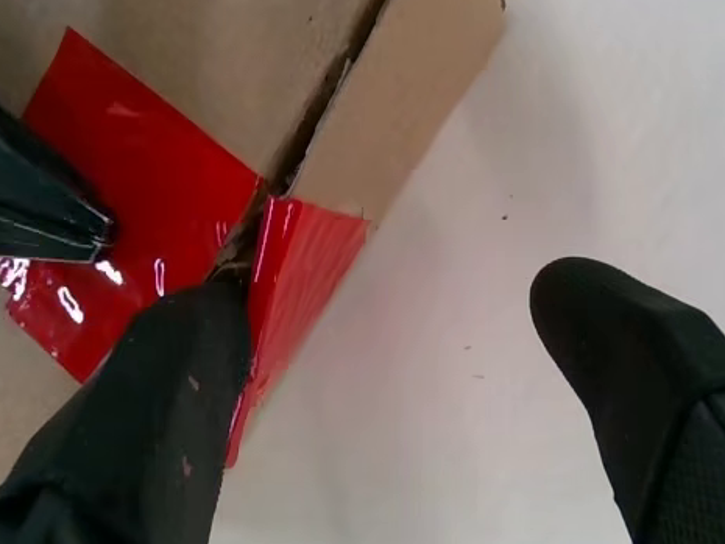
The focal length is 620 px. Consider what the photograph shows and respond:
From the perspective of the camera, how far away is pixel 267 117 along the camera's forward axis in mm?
98

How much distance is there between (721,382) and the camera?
63mm

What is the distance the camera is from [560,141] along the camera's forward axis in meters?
0.14

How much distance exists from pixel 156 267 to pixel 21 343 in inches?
1.41

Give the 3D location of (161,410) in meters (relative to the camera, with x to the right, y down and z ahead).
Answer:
(-0.020, 0.014, 0.064)

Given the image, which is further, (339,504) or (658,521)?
(339,504)

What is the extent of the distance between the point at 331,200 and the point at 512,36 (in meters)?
0.07

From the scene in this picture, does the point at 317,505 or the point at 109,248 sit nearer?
the point at 109,248

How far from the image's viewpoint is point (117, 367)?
6.7cm

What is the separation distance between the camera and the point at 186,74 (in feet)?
0.34

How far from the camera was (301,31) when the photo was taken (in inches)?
3.70

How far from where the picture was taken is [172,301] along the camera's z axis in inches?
3.29

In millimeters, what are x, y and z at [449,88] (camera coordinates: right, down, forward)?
(19, -40, 134)

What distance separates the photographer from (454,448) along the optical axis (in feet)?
0.51

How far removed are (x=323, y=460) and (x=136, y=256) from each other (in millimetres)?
87

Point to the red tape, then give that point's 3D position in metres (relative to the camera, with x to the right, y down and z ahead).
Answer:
[147, 206], at (-0.037, -0.011, 0.107)

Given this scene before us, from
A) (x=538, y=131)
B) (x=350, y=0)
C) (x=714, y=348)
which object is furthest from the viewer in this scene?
(x=538, y=131)

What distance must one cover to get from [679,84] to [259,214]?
3.89 inches
